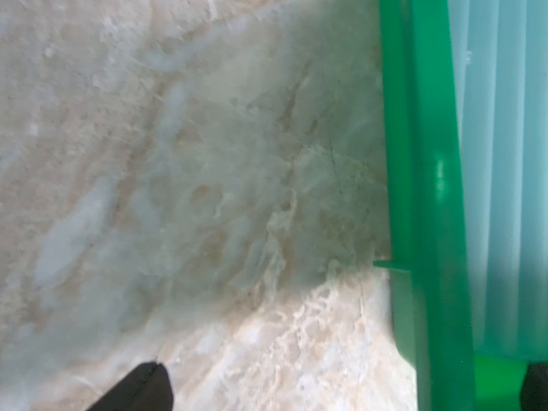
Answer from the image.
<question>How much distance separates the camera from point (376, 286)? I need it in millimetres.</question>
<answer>158 millimetres.</answer>
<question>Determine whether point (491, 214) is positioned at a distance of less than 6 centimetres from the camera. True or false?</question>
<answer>False.</answer>
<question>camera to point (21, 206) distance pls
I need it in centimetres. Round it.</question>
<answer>16 centimetres.</answer>
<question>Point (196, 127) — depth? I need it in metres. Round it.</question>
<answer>0.16 metres.</answer>
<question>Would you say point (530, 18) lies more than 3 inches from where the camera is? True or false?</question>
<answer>True.</answer>
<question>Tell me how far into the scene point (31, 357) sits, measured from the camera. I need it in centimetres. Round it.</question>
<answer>15 centimetres.</answer>
